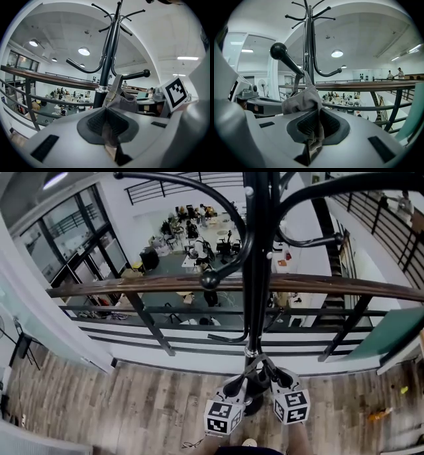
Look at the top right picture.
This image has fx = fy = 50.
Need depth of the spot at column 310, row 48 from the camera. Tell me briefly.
The camera sees the spot at column 310, row 48 at a depth of 152 millimetres.

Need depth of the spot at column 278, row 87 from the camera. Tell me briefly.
The camera sees the spot at column 278, row 87 at a depth of 1083 millimetres.

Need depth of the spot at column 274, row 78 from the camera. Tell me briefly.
The camera sees the spot at column 274, row 78 at a depth of 1001 millimetres.

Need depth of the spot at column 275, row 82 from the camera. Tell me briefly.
The camera sees the spot at column 275, row 82 at a depth of 1037 millimetres.

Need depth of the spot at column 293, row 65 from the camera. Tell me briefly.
The camera sees the spot at column 293, row 65 at a depth of 88 millimetres.

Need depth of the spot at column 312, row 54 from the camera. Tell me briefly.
The camera sees the spot at column 312, row 54 at a depth of 162 millimetres.

